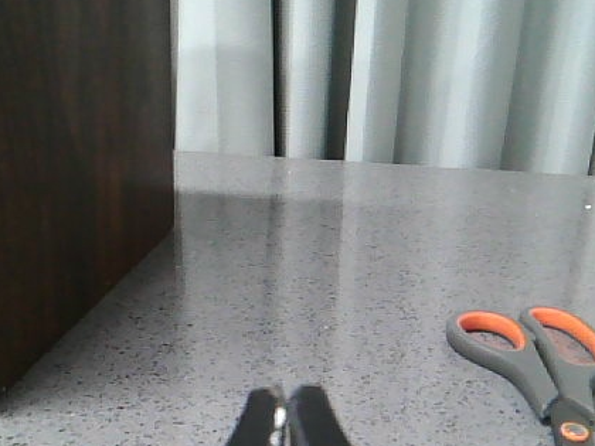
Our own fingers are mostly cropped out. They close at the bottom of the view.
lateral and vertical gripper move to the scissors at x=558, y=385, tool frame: Right: 12 centimetres; down: 10 centimetres.
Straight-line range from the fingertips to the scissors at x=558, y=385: 23 centimetres.
